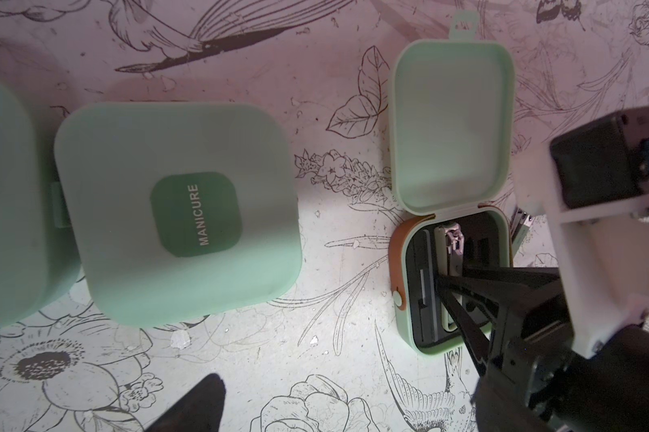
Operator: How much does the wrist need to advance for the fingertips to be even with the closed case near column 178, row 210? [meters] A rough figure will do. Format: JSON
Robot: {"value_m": 0.07}
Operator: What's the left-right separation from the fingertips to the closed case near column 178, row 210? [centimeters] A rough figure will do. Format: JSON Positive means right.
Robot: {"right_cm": -9}
